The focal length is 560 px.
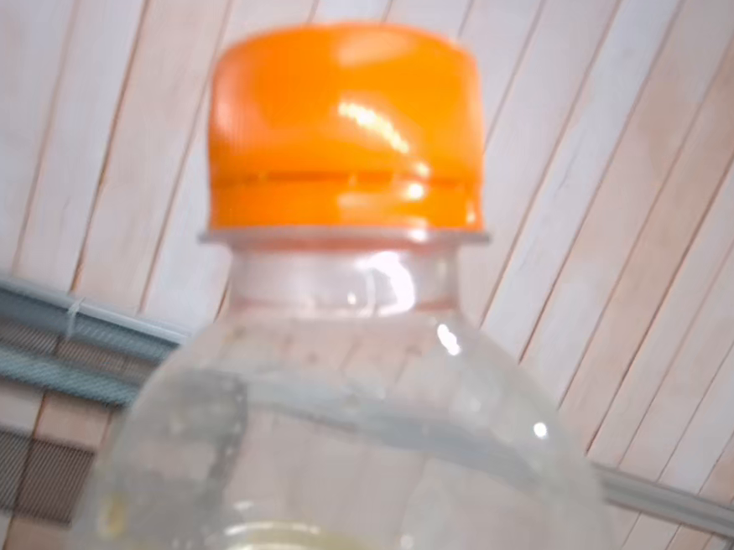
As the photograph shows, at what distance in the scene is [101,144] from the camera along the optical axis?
1.681 feet

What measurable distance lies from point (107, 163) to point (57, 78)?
7.5 cm

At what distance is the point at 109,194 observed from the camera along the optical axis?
524 mm

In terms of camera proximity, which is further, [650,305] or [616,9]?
[650,305]

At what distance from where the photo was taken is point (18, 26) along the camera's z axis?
476 millimetres

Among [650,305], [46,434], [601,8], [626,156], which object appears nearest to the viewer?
[46,434]

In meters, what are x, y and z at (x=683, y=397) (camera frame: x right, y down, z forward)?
(0.398, 0.148, 0.727)

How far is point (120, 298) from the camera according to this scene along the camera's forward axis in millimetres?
544

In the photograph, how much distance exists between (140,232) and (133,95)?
11.6cm

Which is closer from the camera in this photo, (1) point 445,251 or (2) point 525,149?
(1) point 445,251

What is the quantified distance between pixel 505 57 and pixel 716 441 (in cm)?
54.0

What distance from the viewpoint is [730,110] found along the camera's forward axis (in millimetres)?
652

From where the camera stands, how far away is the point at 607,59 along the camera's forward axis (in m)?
0.617

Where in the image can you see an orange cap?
[345,130]

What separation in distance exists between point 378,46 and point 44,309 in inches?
19.66

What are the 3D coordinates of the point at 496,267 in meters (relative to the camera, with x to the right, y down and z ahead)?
(0.141, -0.005, 0.639)

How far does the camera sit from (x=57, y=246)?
52.0 centimetres

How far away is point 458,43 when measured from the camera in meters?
0.579
